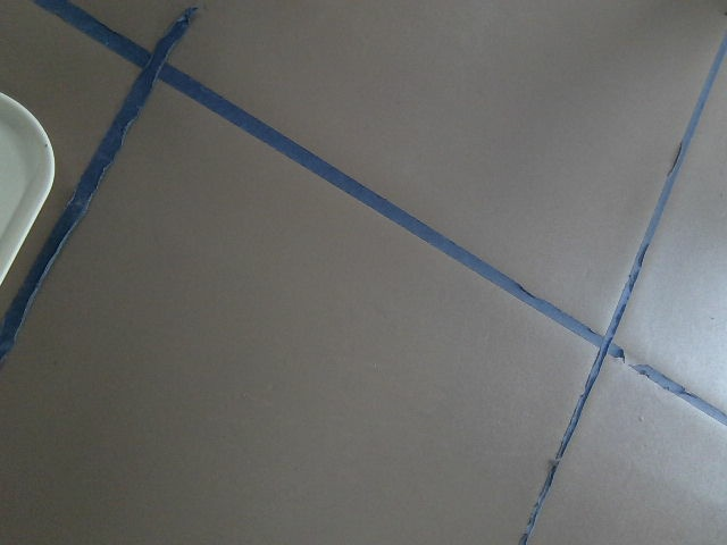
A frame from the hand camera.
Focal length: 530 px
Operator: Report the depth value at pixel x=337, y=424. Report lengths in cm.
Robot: 34.8
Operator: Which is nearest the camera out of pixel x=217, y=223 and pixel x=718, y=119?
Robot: pixel x=217, y=223
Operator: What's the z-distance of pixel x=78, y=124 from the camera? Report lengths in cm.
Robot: 26.9
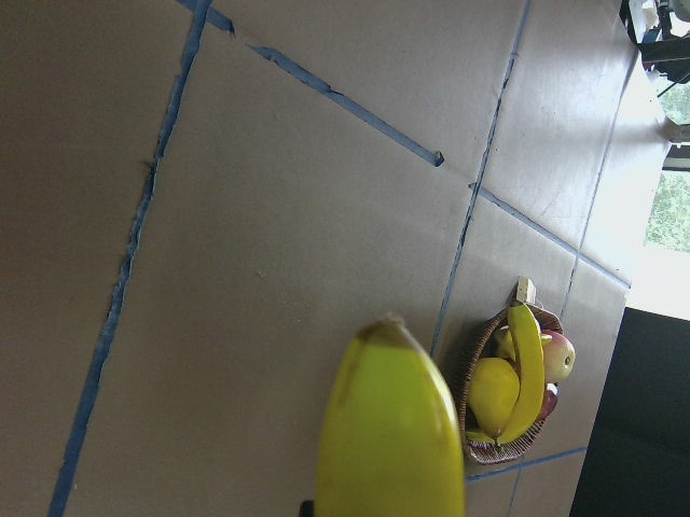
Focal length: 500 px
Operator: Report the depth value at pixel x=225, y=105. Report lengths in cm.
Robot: 35.6
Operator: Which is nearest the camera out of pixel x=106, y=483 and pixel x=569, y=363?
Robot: pixel x=106, y=483
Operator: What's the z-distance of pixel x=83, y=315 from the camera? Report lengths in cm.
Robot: 31.2
